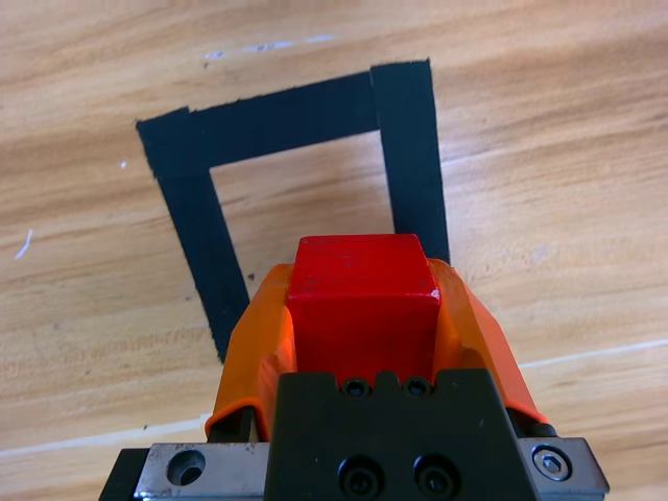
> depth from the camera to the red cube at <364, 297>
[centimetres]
It's roughly 10.7 cm from the lens.
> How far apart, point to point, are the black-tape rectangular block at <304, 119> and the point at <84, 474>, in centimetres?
Roughly 20.2 cm in a straight line.
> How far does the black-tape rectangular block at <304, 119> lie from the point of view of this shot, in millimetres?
Maybe 142 mm.
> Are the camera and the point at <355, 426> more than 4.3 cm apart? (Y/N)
Y.
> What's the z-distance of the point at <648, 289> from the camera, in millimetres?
Close to 168 mm.
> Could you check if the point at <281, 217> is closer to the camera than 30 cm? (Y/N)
Y.
